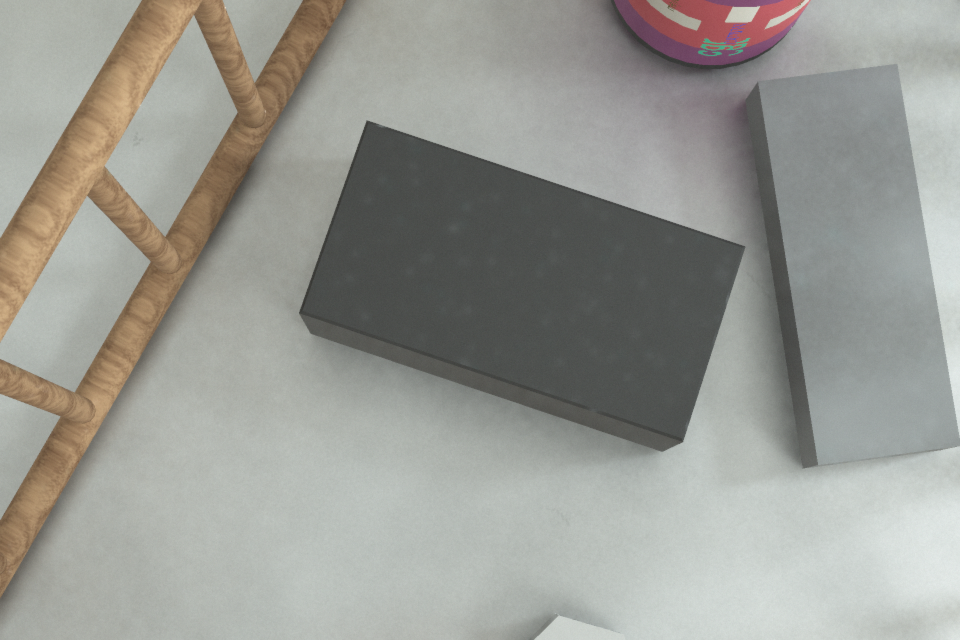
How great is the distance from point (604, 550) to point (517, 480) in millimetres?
32

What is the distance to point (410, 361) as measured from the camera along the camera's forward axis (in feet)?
1.662

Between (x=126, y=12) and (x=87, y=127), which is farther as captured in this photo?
(x=126, y=12)

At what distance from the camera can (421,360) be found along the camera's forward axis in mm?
494

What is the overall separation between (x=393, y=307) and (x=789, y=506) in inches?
5.18

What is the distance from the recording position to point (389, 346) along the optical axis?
486 mm

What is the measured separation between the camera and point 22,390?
42.2 centimetres

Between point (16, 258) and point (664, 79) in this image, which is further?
point (664, 79)

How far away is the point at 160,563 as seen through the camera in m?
0.515

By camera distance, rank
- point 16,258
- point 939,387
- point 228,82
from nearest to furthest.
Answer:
point 16,258, point 228,82, point 939,387

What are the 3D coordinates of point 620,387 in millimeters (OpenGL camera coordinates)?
(37, -18, -478)

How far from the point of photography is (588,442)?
0.522 m

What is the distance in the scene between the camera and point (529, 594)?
0.516 m

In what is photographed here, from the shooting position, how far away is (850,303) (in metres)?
0.507

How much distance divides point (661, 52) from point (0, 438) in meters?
0.219

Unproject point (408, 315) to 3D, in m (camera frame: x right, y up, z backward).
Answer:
(-0.019, 0.001, -0.479)

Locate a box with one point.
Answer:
(521, 287)

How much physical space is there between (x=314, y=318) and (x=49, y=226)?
0.114 meters
